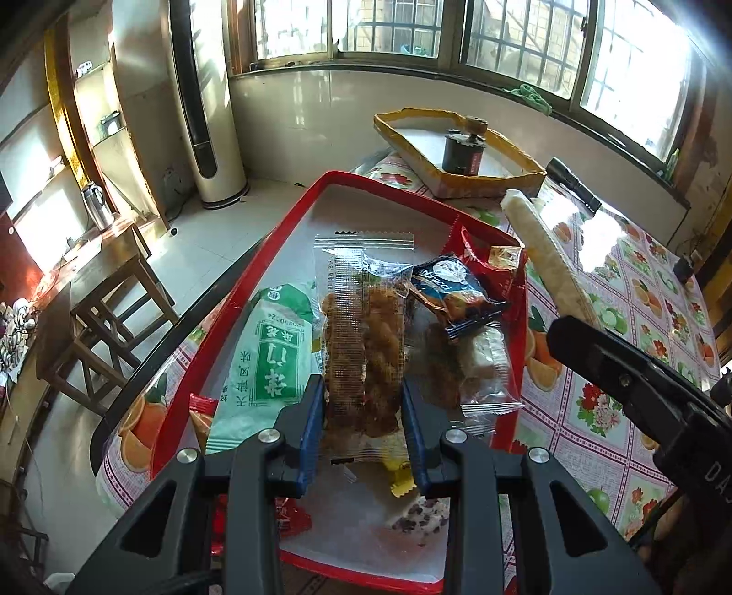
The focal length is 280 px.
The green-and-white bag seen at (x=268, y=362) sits 0.132 metres from the camera.
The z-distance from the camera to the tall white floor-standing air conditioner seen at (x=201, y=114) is 1.123 metres.
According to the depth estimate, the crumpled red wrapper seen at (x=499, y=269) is 0.197 metres from the camera.
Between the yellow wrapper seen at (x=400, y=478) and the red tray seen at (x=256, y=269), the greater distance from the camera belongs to the red tray.
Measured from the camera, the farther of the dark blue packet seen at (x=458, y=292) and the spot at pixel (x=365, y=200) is the spot at pixel (x=365, y=200).
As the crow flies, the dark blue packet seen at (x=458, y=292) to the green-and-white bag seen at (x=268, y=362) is 0.120 metres.
